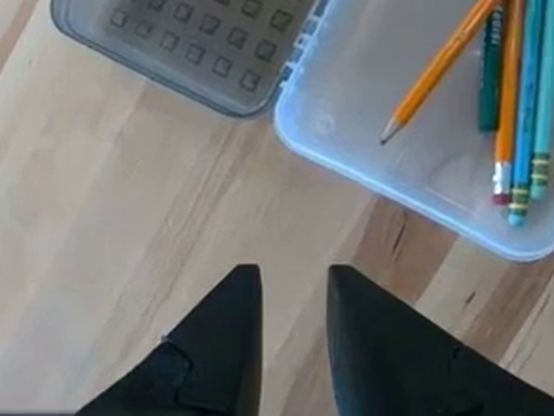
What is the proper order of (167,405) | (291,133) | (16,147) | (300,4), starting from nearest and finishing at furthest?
(167,405) → (291,133) → (300,4) → (16,147)

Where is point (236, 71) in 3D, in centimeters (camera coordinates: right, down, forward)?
(-2.1, -7.1, 31.6)

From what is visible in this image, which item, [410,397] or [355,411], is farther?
[355,411]

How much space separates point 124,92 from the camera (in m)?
0.334

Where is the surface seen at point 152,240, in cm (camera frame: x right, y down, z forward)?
(-6.7, 1.7, 32.8)

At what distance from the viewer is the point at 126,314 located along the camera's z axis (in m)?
0.330

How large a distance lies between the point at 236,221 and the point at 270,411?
9.7 centimetres

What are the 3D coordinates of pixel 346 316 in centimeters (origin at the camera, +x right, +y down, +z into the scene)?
(1.0, 1.5, 9.0)

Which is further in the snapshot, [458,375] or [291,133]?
[291,133]

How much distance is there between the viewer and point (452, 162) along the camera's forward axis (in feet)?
0.962

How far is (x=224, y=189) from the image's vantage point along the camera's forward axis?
12.59 inches

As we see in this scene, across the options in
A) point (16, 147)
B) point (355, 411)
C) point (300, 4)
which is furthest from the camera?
point (16, 147)

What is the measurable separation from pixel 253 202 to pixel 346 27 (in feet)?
0.319

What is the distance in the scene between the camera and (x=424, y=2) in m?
0.298

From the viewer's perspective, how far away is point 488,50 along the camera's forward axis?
0.285 m

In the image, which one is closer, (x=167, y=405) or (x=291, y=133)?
(x=167, y=405)

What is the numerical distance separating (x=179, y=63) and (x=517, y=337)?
21.4 centimetres

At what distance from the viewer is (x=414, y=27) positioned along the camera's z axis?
0.299 meters

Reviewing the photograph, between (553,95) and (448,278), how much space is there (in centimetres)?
9.4

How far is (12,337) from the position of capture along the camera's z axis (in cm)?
34.5

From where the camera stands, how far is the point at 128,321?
32.9 centimetres

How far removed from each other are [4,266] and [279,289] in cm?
16.3

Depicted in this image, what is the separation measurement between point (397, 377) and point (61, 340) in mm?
304
